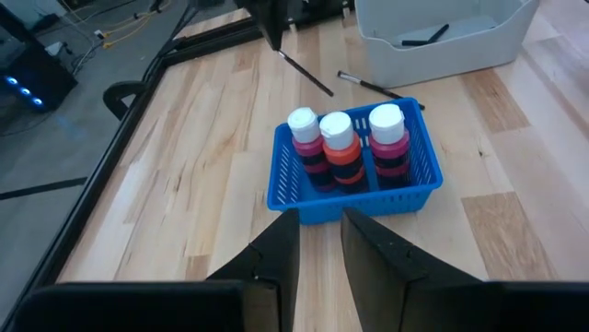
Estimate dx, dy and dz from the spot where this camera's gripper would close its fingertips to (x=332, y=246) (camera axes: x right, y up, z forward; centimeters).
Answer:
(2.6, -5.8, 18.5)

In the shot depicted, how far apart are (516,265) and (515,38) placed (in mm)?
261

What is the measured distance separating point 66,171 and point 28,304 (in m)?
2.717

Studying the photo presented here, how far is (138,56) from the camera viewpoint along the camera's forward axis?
3102mm

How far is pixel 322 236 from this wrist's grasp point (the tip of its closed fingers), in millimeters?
203

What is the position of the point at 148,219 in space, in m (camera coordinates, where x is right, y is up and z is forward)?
(-0.199, -0.067, 0.400)

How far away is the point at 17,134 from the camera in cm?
286.7

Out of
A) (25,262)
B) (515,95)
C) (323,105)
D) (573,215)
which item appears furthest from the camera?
(25,262)

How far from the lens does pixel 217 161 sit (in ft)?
1.400

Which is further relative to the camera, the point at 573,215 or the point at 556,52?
the point at 556,52

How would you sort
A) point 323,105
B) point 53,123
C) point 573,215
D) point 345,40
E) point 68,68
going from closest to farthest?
point 573,215 < point 323,105 < point 345,40 < point 53,123 < point 68,68

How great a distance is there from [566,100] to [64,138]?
3.158m

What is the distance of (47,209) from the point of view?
196.7cm

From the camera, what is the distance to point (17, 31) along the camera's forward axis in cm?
301.3

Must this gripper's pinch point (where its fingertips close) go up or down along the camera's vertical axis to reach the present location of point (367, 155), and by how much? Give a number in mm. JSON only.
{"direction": "up", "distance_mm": 35}

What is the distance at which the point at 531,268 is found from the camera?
23.3 centimetres

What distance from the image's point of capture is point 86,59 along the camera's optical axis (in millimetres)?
3523

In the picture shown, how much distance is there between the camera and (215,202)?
380 millimetres

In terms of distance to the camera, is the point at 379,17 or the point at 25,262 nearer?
the point at 379,17

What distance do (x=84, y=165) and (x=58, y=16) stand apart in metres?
3.621

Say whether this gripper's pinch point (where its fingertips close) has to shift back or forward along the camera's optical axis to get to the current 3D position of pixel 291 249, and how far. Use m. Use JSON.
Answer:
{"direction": "back", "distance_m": 0.037}

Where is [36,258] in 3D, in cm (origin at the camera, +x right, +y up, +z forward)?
(-150.2, -51.8, 170.5)

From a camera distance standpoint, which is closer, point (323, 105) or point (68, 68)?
point (323, 105)

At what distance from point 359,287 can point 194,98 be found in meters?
0.544

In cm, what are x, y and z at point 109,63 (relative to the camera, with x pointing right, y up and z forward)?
(-206.8, 116.6, 326.2)

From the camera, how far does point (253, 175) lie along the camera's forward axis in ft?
1.273

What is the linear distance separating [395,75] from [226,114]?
267 millimetres
